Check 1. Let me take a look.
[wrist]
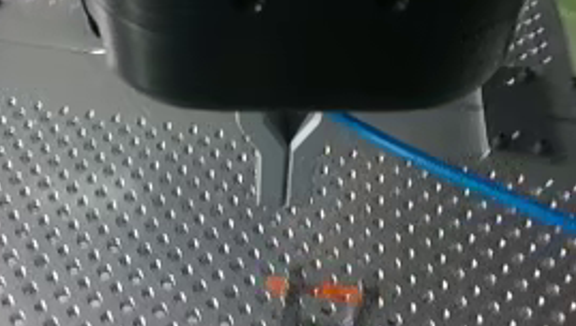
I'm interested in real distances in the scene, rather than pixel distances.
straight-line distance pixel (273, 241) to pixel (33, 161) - 7.0 inches
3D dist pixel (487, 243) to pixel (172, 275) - 8.2 inches
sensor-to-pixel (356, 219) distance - 17.5 inches
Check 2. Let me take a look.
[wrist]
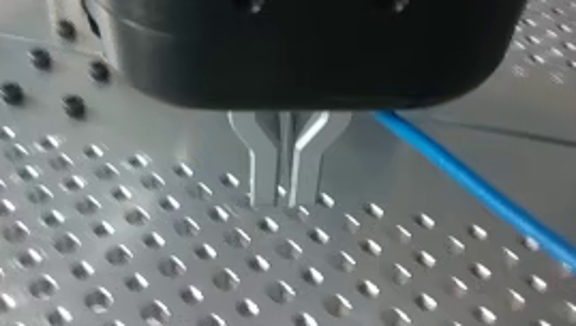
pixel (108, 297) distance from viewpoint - 8.7 inches
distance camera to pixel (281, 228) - 10.0 inches
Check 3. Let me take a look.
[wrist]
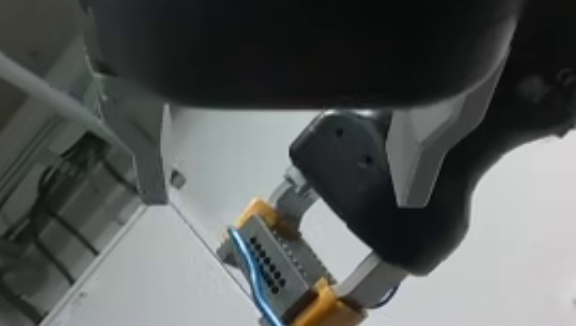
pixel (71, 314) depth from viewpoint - 60.3 inches
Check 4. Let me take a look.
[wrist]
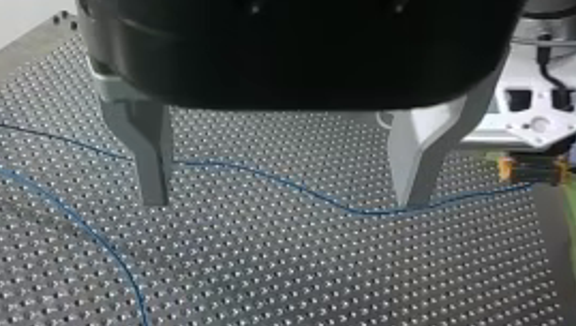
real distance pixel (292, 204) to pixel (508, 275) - 10.1 inches
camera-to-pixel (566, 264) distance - 32.0 inches
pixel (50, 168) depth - 27.5 inches
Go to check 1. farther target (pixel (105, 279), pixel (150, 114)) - Pixel (150, 114)
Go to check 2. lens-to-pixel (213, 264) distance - 9.3 inches
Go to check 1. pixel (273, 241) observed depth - 16.9 inches
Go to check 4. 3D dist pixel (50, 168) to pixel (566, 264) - 24.2 inches
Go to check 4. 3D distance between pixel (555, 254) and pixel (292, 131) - 14.4 inches
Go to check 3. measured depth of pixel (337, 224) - 60.8 inches
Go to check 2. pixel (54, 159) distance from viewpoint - 10.5 inches
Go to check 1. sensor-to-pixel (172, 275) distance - 15.8 inches
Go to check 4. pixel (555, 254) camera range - 32.5 inches
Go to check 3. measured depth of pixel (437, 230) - 9.4 inches
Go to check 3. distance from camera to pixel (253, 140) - 70.0 inches
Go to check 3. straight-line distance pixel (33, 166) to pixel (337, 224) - 35.3 inches
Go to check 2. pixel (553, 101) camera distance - 13.3 inches
